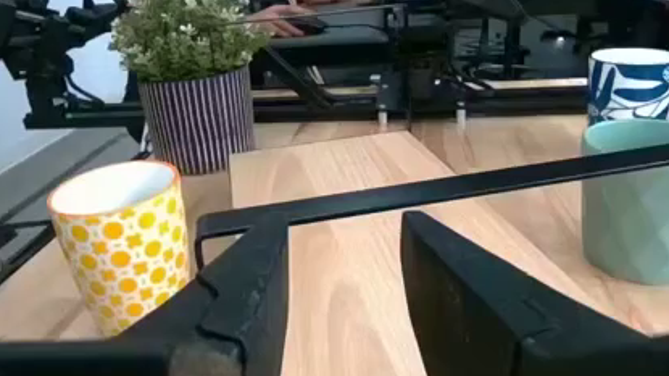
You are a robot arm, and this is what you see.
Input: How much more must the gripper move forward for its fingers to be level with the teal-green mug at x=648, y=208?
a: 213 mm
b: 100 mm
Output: a
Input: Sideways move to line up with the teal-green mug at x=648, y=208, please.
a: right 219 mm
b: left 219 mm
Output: a
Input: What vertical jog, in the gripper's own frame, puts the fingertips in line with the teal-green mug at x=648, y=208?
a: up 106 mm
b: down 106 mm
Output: b
